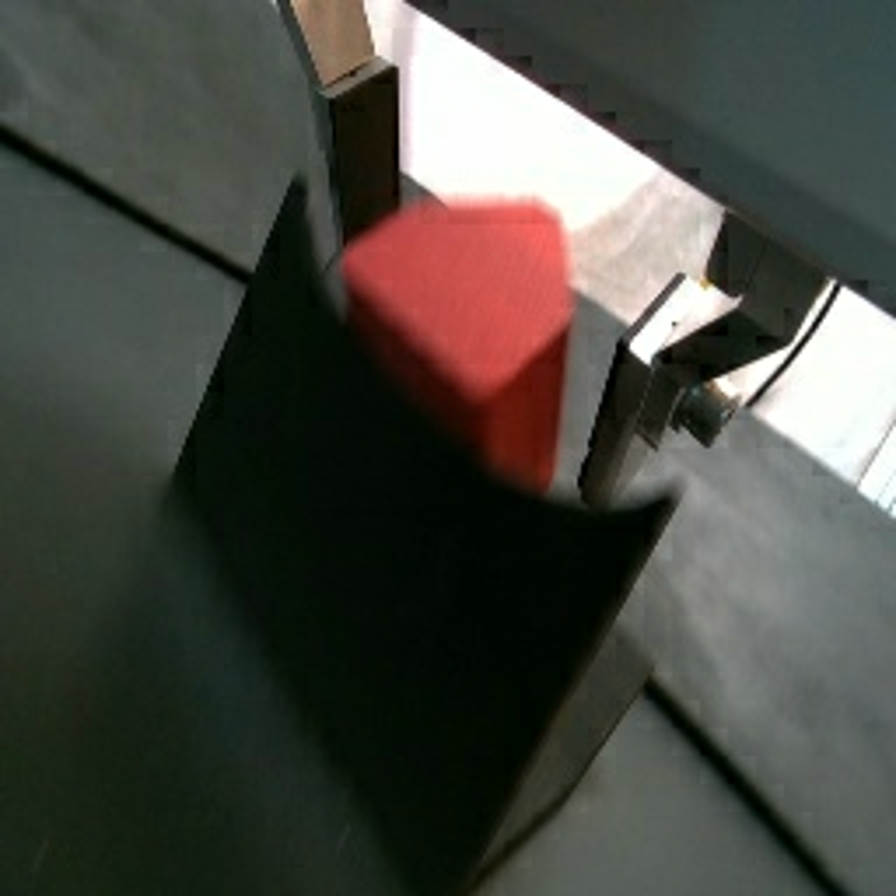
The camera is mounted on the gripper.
In reality, the red block is four centimetres wide.
The estimated depth of the red block from the camera is twelve centimetres.
